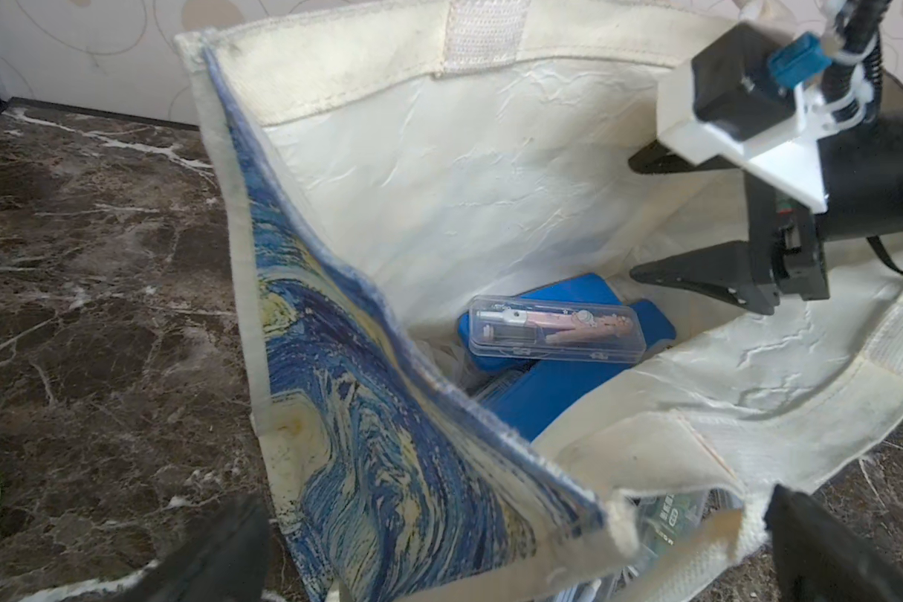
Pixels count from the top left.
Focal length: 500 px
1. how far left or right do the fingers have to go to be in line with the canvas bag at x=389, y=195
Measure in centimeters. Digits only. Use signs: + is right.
-5.9
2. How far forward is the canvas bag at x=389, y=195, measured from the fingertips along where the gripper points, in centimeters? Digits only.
15.2
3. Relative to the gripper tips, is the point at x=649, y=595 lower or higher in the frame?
lower
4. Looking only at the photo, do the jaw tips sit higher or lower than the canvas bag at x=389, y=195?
lower
